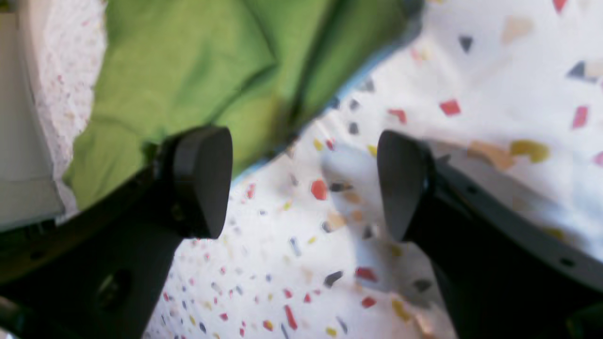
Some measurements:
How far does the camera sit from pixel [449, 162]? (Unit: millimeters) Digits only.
125

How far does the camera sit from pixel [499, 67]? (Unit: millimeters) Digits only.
110

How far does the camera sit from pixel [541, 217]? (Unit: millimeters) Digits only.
107

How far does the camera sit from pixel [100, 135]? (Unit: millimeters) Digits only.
390

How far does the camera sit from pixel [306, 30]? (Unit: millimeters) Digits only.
152

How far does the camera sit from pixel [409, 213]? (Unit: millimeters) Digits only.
78

